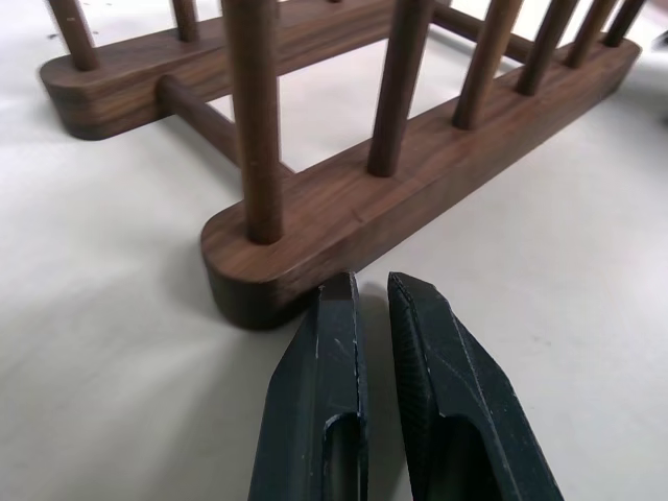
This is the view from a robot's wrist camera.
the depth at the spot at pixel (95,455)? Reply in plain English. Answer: Looks like 3.2 inches.
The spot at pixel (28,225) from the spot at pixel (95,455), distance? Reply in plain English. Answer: I'd say 2.9 inches.
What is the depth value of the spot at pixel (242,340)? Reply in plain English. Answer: Somewhere near 3.9 inches.
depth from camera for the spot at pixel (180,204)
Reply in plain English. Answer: The spot at pixel (180,204) sits about 5.1 inches away.
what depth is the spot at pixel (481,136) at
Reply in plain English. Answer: It's roughly 5.1 inches from the lens.
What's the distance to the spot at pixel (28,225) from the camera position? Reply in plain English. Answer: About 4.7 inches from the camera.
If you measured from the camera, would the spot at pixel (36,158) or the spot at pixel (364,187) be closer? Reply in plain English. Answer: The nearer one is the spot at pixel (364,187).
